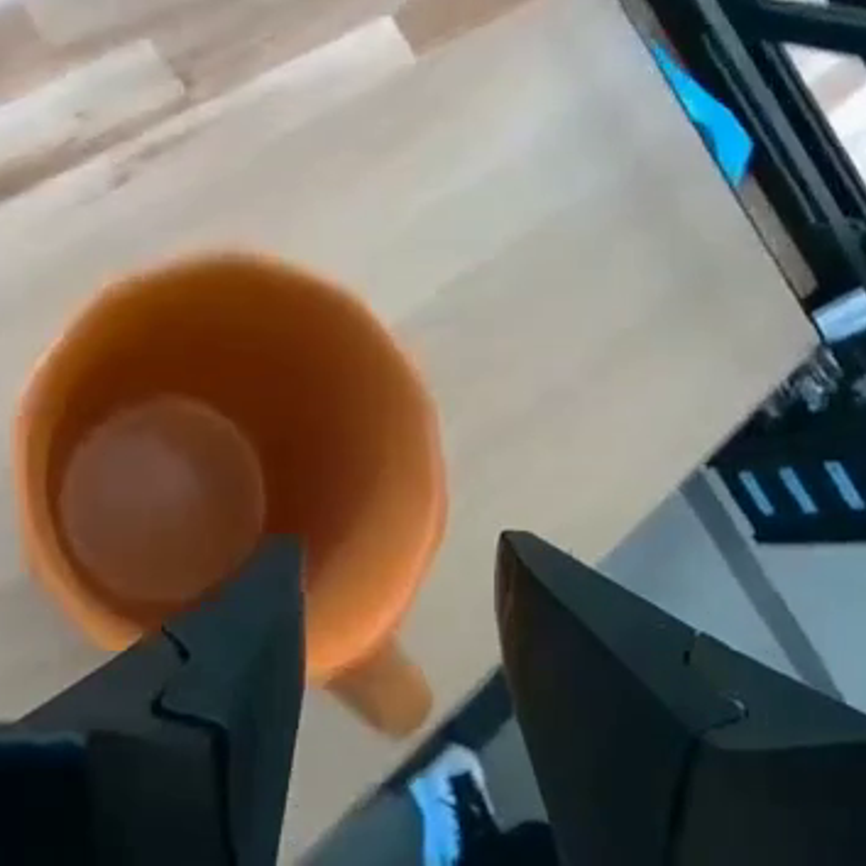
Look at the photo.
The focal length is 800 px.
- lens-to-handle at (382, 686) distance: 27.2 centimetres
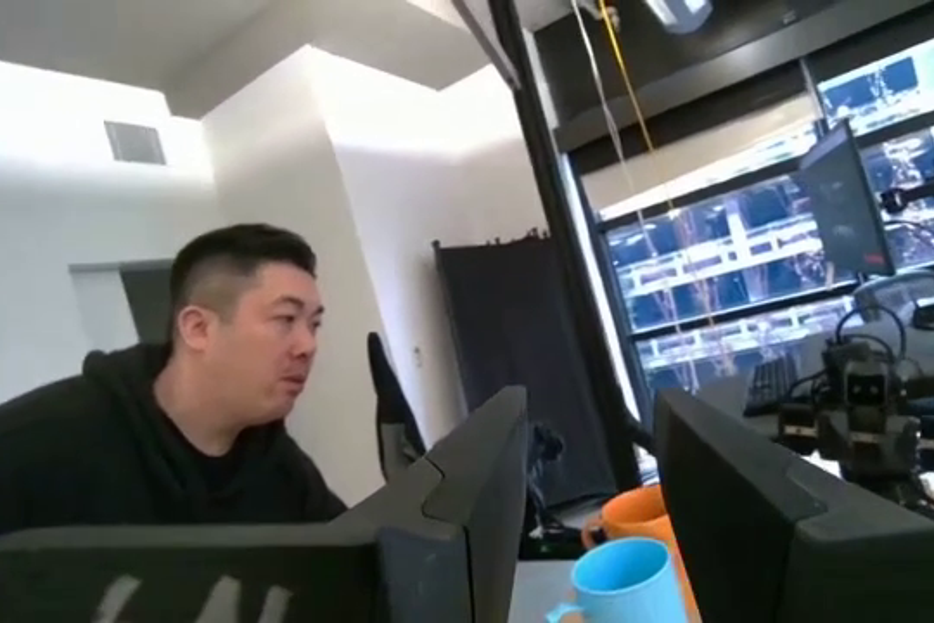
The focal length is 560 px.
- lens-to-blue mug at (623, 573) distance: 49.9 centimetres
